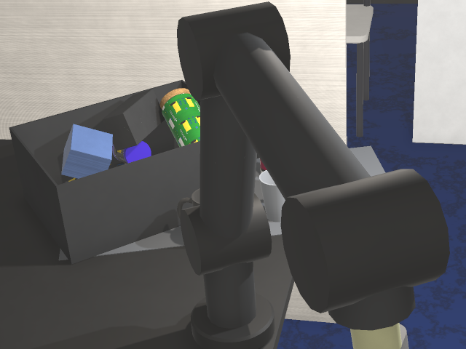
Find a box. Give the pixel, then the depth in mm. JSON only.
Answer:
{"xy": [87, 152], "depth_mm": 1614}

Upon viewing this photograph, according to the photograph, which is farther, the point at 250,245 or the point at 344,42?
the point at 344,42

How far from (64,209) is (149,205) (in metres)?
0.172

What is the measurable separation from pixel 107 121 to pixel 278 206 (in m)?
0.384

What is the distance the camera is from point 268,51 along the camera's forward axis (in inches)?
38.78

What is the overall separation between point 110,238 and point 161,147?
0.384 metres

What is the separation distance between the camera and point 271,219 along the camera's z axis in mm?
1683

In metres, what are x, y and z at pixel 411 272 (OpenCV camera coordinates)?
(0.152, 0.084, 0.725)

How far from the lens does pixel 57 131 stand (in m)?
1.807

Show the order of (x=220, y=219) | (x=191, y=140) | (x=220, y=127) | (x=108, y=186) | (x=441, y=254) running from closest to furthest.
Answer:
(x=441, y=254), (x=220, y=127), (x=220, y=219), (x=108, y=186), (x=191, y=140)

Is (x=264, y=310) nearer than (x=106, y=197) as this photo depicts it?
Yes

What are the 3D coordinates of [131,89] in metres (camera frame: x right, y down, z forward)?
(-0.282, -0.238, 2.356)

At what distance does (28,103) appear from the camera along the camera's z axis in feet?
8.052

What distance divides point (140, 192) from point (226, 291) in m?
0.370

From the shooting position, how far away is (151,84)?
7.662 ft

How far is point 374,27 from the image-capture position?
4.855 meters

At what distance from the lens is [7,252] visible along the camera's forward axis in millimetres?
1656

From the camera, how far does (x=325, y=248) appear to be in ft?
2.274
